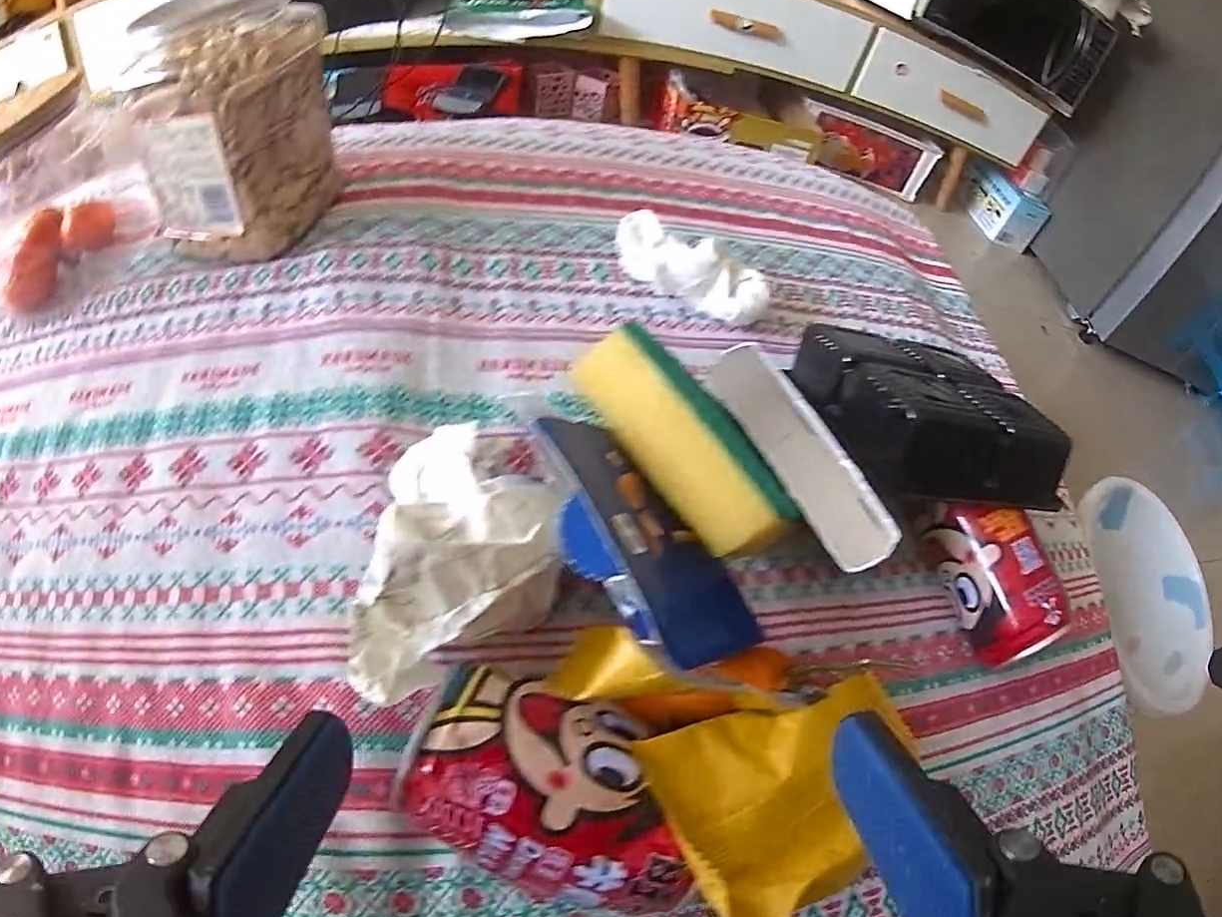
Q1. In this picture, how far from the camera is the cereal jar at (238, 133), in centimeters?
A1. 19.3 centimeters

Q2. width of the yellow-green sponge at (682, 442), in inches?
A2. 1.3 inches

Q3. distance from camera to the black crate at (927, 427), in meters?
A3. 0.186 meters

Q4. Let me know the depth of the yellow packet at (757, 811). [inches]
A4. 5.6 inches

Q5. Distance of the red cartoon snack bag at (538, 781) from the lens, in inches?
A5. 5.7 inches

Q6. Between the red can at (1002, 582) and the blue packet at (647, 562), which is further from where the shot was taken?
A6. the red can

